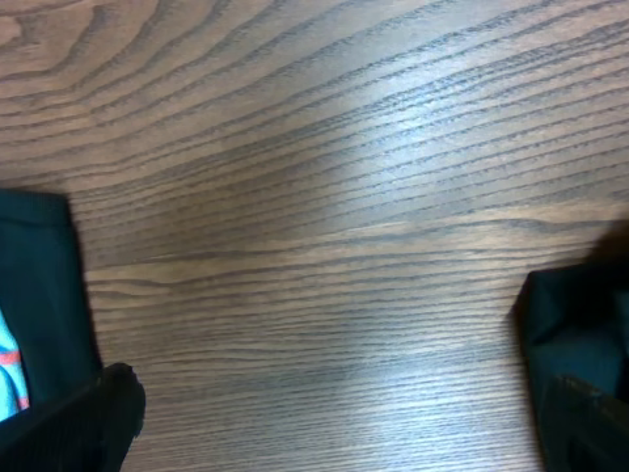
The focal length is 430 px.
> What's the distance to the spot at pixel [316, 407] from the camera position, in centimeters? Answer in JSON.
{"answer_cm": 23.5}
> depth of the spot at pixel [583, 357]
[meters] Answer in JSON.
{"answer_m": 0.205}
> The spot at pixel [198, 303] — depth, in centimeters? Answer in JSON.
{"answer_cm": 22.5}
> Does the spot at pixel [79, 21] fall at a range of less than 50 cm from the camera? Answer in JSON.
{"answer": true}
